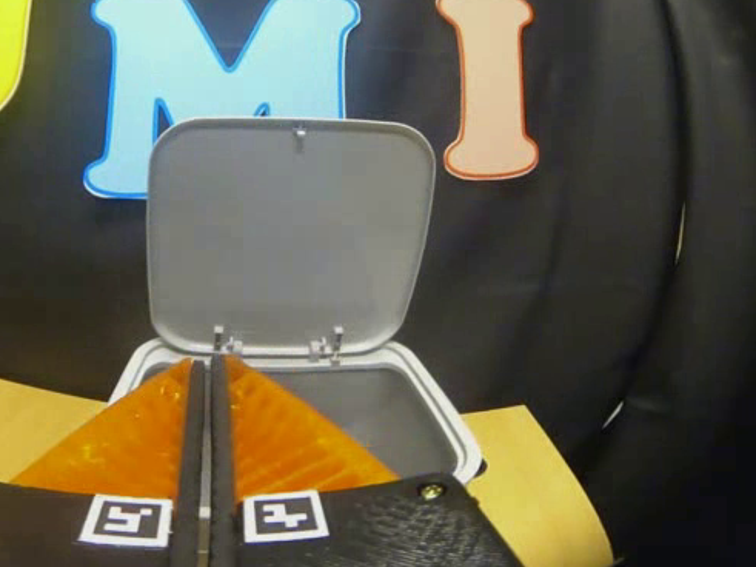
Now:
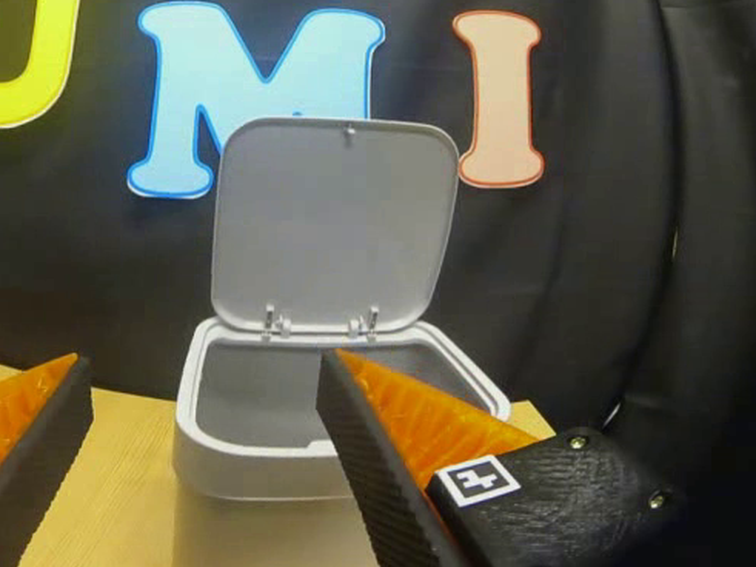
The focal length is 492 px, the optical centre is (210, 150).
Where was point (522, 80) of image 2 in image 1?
[513, 62]
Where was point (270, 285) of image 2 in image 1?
[217, 304]
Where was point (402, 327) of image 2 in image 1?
[370, 348]
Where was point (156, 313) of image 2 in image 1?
[127, 318]
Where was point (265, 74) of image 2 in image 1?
[229, 63]
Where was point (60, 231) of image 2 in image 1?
[21, 235]
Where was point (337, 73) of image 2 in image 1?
[308, 59]
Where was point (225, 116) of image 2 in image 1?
[185, 109]
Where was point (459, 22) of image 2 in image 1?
[443, 1]
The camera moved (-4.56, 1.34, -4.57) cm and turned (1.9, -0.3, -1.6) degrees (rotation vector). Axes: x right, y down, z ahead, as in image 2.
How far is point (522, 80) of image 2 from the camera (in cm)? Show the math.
Same point in image 1: (513, 62)
Lens distortion: too large to triangulate
Depth ≈ 63.9 cm
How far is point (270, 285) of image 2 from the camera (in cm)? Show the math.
Same point in image 1: (217, 304)
Lens distortion: too large to triangulate
Depth ≈ 38.1 cm
